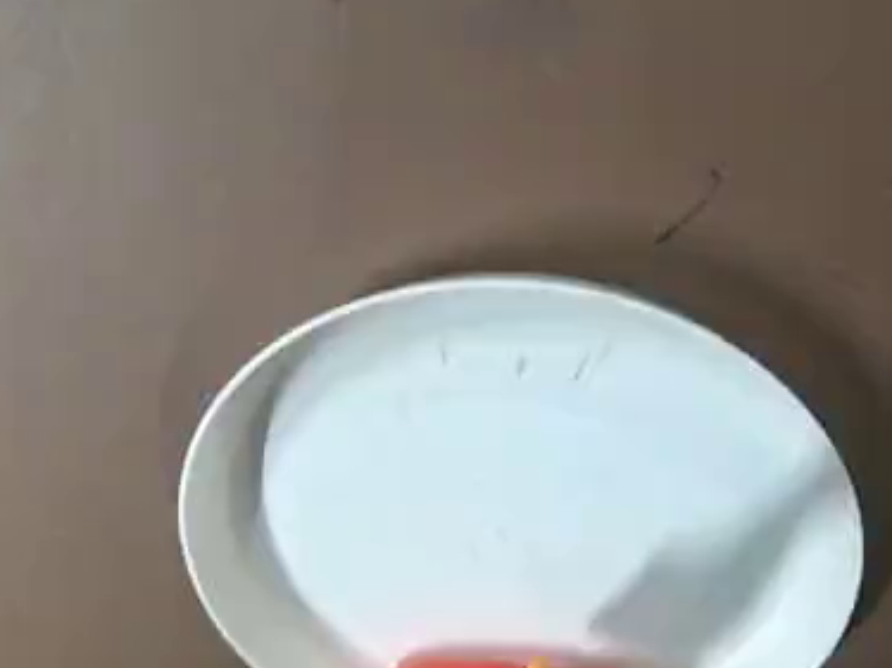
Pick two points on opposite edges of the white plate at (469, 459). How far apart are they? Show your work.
Real span ≈ 18.0 cm
Edges: (182, 487), (859, 530)
Span in pixels = √((859 − 182)² + (530 − 487)²) = 678 px
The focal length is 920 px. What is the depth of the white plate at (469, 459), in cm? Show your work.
Depth = focal length × real span / span in pixels = 920 × 18.0 / 678 = 24.4 cm
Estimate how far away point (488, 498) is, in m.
0.252
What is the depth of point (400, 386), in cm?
23.1
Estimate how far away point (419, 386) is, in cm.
23.0
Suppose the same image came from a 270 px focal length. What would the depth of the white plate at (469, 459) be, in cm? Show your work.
Depth = focal length × real span / span in pixels = 270 × 18.0 / 678 = 7.2 cm
